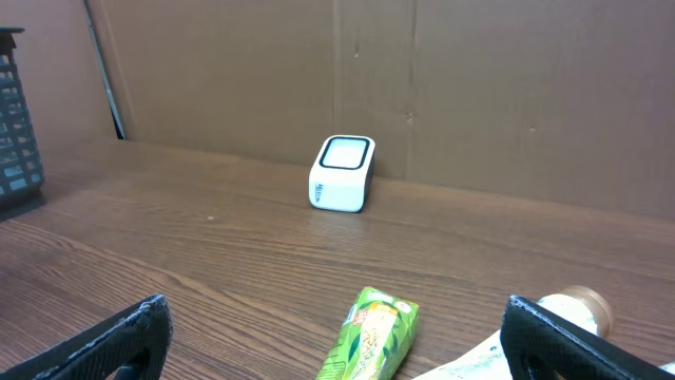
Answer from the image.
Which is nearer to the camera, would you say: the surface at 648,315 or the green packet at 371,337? The green packet at 371,337
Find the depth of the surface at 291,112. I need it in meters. 0.70 m
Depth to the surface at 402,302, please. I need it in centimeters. 30 cm
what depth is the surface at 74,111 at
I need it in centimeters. 93 cm
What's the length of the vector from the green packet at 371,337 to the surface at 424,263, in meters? 0.17 m
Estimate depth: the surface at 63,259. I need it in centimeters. 44 cm
